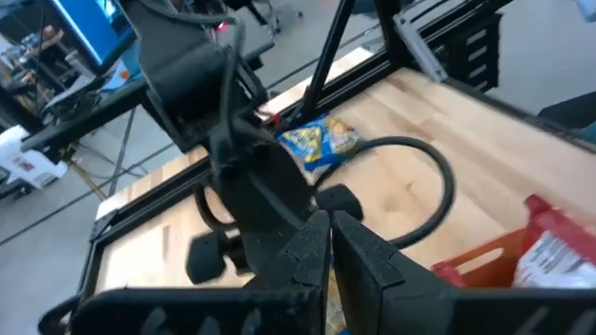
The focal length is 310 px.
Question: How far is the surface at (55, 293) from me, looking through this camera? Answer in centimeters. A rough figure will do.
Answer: 207 centimeters

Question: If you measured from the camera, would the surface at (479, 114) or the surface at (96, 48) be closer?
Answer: the surface at (479, 114)

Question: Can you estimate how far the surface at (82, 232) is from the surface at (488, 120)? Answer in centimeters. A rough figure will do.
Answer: 294 centimeters

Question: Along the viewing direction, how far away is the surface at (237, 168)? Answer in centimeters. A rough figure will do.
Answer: 20 centimeters

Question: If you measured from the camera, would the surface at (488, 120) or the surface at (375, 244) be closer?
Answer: the surface at (375, 244)

